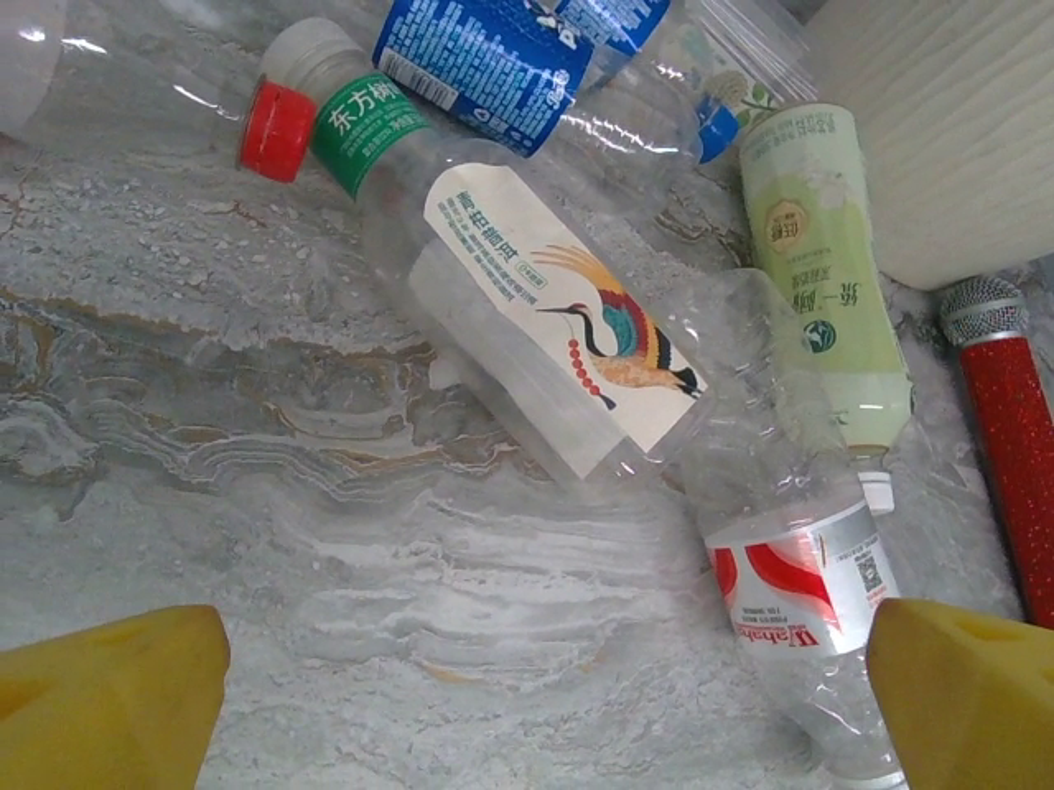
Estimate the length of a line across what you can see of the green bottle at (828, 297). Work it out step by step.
Actual size ≈ 21.3 cm
Edge pixels: (788, 111), (876, 513)
Size in the image = √((876 − 788)² + (513 − 111)²) = 412 px
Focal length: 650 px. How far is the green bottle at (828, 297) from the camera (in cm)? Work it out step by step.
Depth = focal length × actual size ÷ size in the image = 650 × 21.3 ÷ 412 = 33.6 cm
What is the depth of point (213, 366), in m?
0.217
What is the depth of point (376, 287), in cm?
25.4
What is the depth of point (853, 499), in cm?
25.7
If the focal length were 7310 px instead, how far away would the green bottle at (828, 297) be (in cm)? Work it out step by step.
Depth = focal length × actual size ÷ size in the image = 7310 × 21.3 ÷ 412 = 377.9 cm
